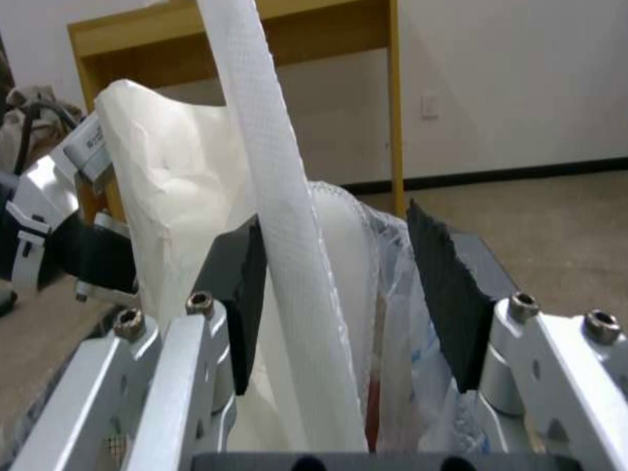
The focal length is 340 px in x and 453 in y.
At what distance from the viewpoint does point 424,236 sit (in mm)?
122

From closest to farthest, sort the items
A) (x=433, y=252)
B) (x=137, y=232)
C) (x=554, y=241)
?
1. (x=433, y=252)
2. (x=137, y=232)
3. (x=554, y=241)

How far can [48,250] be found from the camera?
0.211m

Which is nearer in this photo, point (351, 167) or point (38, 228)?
point (38, 228)

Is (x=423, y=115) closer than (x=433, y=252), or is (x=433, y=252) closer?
(x=433, y=252)

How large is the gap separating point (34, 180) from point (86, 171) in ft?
0.098

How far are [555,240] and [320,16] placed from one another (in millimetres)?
1083

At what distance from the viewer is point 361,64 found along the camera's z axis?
66.00 inches

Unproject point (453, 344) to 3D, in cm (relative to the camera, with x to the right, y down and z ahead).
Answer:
(4.1, 2.4, 9.9)

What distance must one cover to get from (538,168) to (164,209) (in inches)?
78.49

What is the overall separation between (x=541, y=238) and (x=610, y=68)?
3.005 feet

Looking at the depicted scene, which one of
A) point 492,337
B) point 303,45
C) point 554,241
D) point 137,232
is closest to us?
point 492,337

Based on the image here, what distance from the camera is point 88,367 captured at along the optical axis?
68 millimetres

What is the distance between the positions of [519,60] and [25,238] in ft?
6.391

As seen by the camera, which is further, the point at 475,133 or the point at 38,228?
the point at 475,133

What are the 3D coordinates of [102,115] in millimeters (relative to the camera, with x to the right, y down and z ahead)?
(-132, -57, 209)

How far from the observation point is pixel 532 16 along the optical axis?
1.569 meters

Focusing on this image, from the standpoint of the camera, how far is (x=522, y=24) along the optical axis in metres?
1.583

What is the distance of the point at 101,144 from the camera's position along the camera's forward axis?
9.35 inches

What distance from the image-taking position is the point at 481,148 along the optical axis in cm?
175.4

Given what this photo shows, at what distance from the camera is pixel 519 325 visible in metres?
0.078

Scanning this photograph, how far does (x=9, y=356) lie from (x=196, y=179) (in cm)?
129.9

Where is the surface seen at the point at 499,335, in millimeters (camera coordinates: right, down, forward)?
(44, 18, 80)
